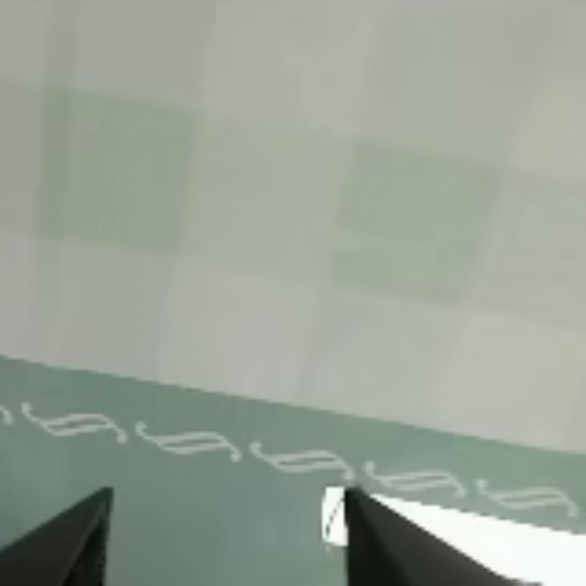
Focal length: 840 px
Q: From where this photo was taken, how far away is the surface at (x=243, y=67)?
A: 22.3 cm
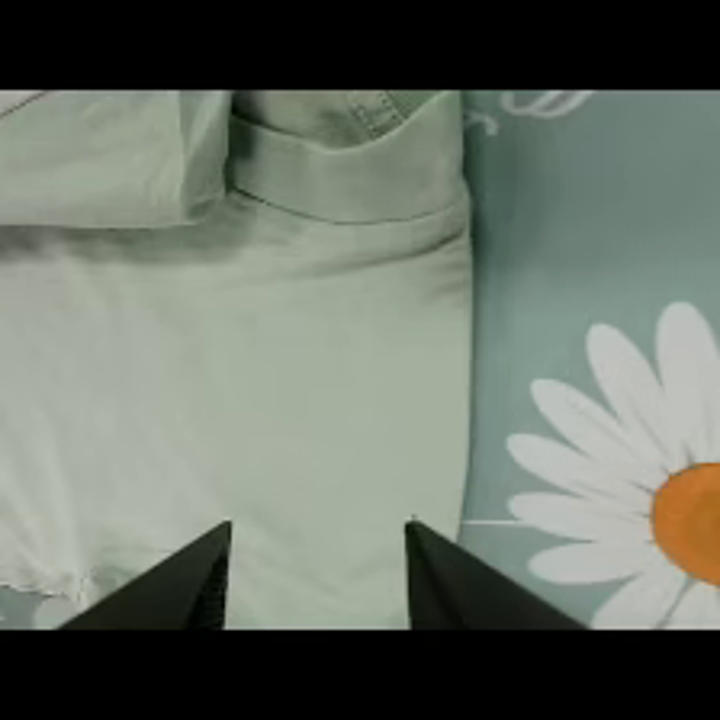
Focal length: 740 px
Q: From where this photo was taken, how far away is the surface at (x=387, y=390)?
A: 24.5 cm
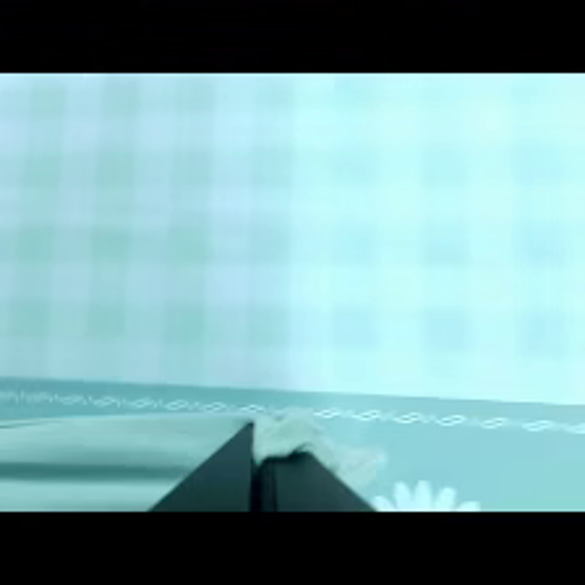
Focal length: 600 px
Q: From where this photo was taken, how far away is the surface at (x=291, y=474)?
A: 15.2 cm
